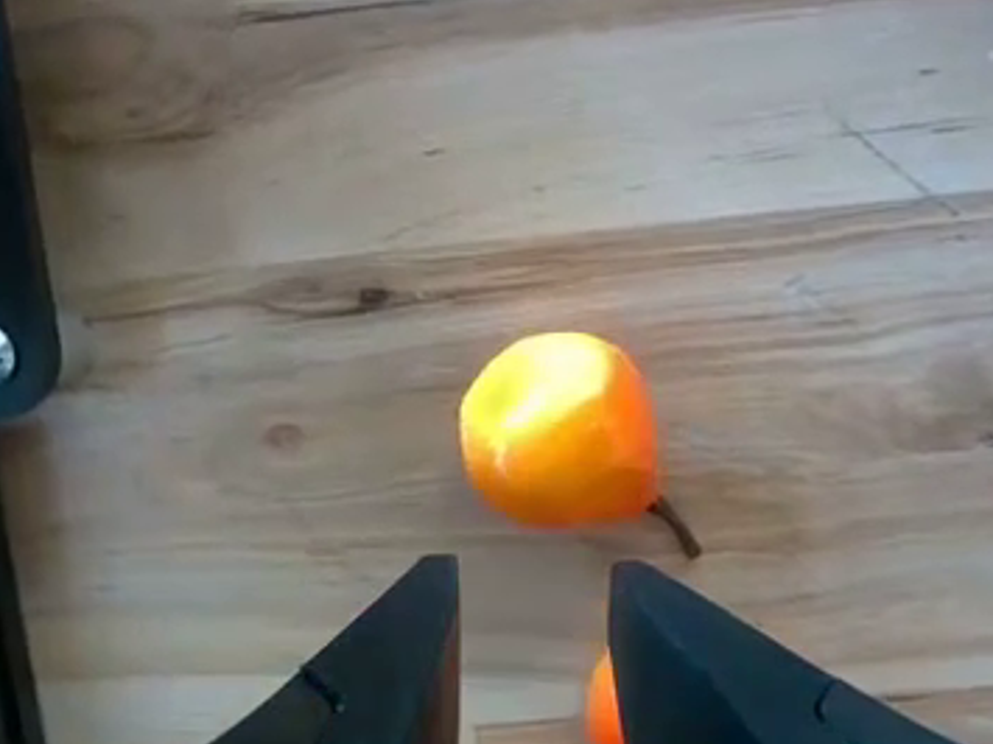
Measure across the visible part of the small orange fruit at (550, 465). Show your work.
True span ~ 2.9 cm
Endpoints: (478, 489), (656, 431)
Span in the image = sqrt((656 - 478)**2 + (489 - 431)**2) = 187 px
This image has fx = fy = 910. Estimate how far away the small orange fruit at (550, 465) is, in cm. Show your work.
Depth = focal length * true span / span in the image = 910 * 2.9 / 187 = 14.1 cm
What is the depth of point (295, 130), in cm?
15.4
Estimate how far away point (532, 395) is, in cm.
13.4
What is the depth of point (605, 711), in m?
0.152
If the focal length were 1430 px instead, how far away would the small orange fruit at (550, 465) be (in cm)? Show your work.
Depth = focal length * true span / span in the image = 1430 * 2.9 / 187 = 22.2 cm
